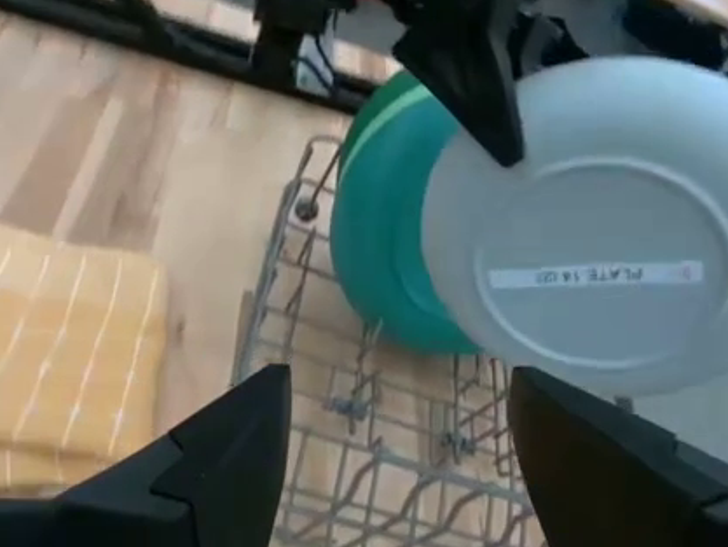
- How far does the surface at [512, 93] lie from the point of view of this shot? Measure in millimeters.
- 264 mm.
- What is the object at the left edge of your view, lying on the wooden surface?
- It's a yellow cloth with white lines on it.
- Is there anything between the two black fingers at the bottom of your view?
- No, your fingers are open and nothing is gripped between them.
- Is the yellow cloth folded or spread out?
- Folded
- Depth reading at the label @ [596, 276]? Measure in millimeters.
- 284 mm.
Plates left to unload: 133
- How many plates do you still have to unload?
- I still have 133 plates to unload.
